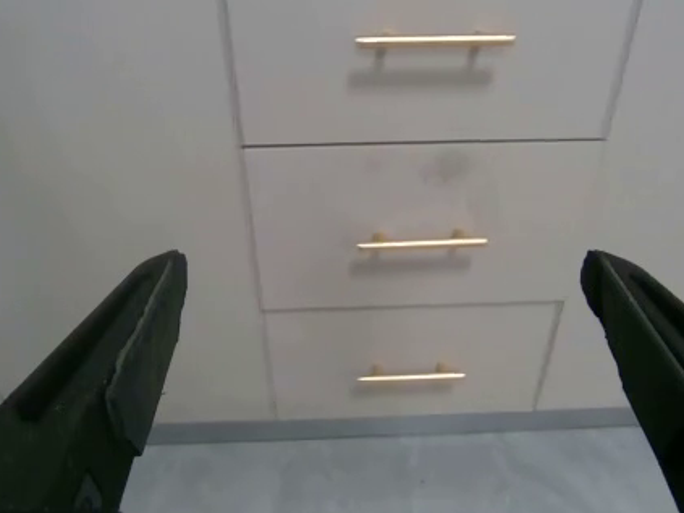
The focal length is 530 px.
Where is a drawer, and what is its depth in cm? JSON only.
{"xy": [330, 91], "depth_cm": 57.4}
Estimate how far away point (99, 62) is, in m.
0.541
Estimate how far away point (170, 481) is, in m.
0.821
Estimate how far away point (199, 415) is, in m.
0.879
